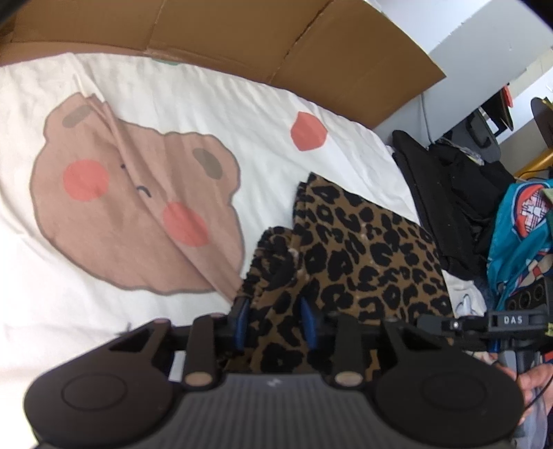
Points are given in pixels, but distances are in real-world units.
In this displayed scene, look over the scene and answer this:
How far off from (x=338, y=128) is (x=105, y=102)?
30.2 centimetres

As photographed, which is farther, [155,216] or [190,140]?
[190,140]

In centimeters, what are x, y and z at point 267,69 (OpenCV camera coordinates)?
(-0.8, -25.8, 31.9)

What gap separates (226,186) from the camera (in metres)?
0.208

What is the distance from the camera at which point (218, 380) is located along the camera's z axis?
5.9 cm

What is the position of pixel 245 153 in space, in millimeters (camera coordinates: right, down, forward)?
(-27, -86, 236)

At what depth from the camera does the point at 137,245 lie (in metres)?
0.149

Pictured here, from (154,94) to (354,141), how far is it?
0.276m

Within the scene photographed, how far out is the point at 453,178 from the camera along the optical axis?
47.6cm

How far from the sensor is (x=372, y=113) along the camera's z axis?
38.6 centimetres

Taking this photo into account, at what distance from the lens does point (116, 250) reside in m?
0.140

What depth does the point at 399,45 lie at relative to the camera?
25.0 centimetres

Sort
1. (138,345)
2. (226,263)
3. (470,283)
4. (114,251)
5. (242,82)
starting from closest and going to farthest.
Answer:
(138,345) → (114,251) → (226,263) → (242,82) → (470,283)

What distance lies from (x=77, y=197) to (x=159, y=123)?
104mm

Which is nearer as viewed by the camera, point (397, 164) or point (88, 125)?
point (88, 125)

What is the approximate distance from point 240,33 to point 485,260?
0.643m

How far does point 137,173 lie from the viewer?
0.167 m
